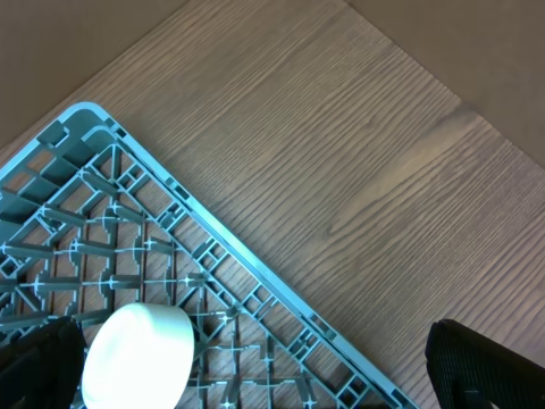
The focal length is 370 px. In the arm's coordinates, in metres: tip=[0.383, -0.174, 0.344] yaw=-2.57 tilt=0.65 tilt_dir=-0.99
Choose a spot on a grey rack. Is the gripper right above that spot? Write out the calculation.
Grey rack: pixel (28, 259)
Spot straight below the gripper: (258, 297)
Error right in the image ≈ -0.277 m
Error up in the image ≈ 0.041 m
Image right, in the arm's axes = (cos(yaw), sin(yaw)) = (cos(-2.57), sin(-2.57)) = (-0.841, -0.541)
Image up, in the arm's axes = (-sin(yaw), cos(yaw)) = (0.541, -0.841)
Move = error right × image right + error up × image up = -0.277 × (-0.841, -0.541) + 0.041 × (0.541, -0.841) = (0.255, 0.115) m
Goal = tip + move = (0.383, -0.174) + (0.255, 0.115) = (0.638, -0.059) m
Distance to move = √(0.255² + 0.115²) = 0.280 m
Lined up (within 0.02 m)? 0.280 ≥ 0.02, so no
